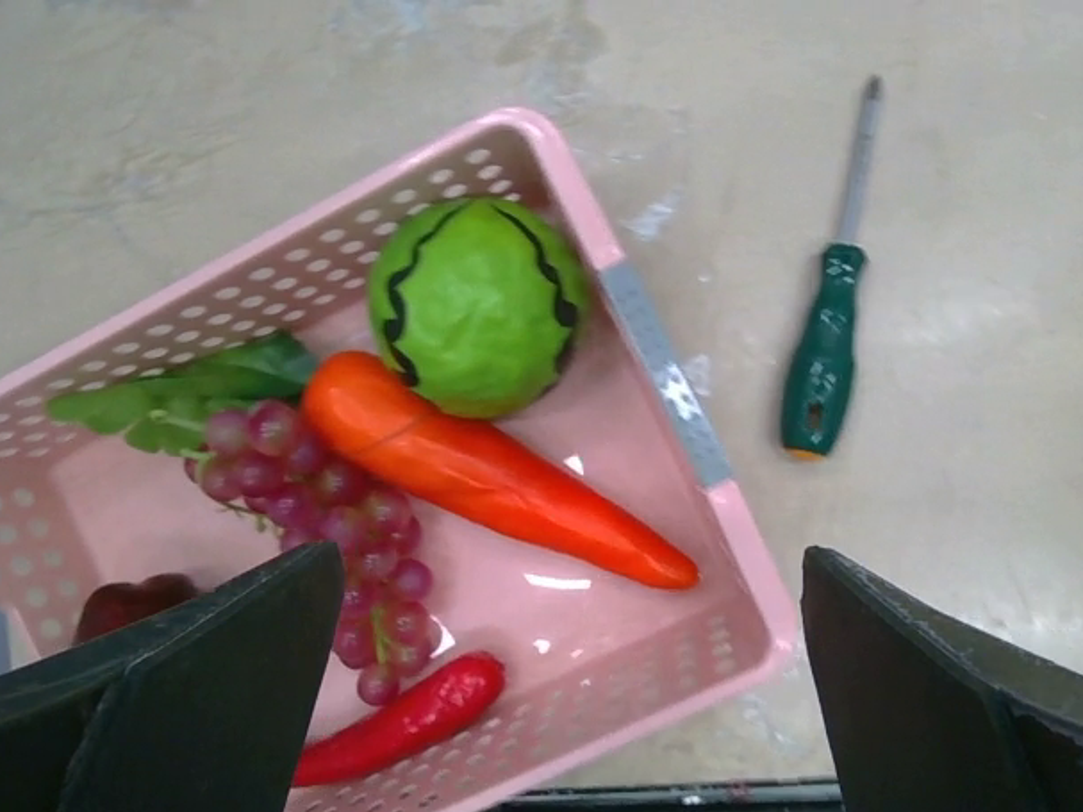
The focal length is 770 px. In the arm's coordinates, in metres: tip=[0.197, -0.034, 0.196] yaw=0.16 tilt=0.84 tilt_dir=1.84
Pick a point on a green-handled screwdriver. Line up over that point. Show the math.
Green-handled screwdriver: at (821, 373)
Going straight down, the gripper lands at: (637, 487)
Offset right in the picture ~ 0.076 m
Offset up in the picture ~ 0.049 m
Picture right, in the arm's axes = (cos(yaw), sin(yaw)) = (cos(0.16), sin(0.16)) = (0.987, 0.159)
Picture up, in the arm's axes = (-sin(yaw), cos(yaw)) = (-0.159, 0.987)
Move = offset right * picture right + offset up * picture up = 0.076 * (0.987, 0.159) + 0.049 * (-0.159, 0.987) = (0.067, 0.060) m
Target = tip + move = (0.197, -0.034) + (0.067, 0.060) = (0.264, 0.026) m
Length of the move = sqrt(0.067**2 + 0.060**2) = 0.090 m
Already lined up (within 0.02 m)? 0.090 >= 0.02, so no
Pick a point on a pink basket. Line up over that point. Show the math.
Pink basket: at (11, 509)
Going straight down, the gripper lands at: (637, 487)
Offset right in the picture ~ -0.270 m
Offset up in the picture ~ -0.012 m
Picture right, in the arm's axes = (cos(yaw), sin(yaw)) = (cos(0.16), sin(0.16)) = (0.987, 0.159)
Picture up, in the arm's axes = (-sin(yaw), cos(yaw)) = (-0.159, 0.987)
Move = offset right * picture right + offset up * picture up = -0.270 * (0.987, 0.159) + (-0.012) * (-0.159, 0.987) = (-0.265, -0.055) m
Target = tip + move = (0.197, -0.034) + (-0.265, -0.055) = (-0.068, -0.089) m
Length of the move = sqrt((-0.265)**2 + (-0.055)**2) = 0.271 m
Already lined up (within 0.02 m)? 0.271 >= 0.02, so no
